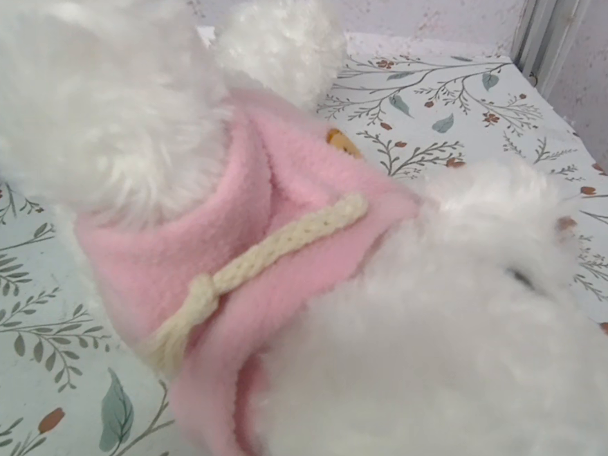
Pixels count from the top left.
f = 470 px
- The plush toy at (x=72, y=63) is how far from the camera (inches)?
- Depth: 3.5 in.
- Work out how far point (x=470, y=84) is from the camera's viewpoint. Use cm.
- 40.2 cm.
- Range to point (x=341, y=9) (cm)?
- It's roughly 47.2 cm from the lens.
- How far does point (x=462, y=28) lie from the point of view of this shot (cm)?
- Somewhere near 49.1 cm.
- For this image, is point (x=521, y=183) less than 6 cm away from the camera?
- no
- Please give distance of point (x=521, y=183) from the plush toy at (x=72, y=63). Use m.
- They're about 0.112 m apart.
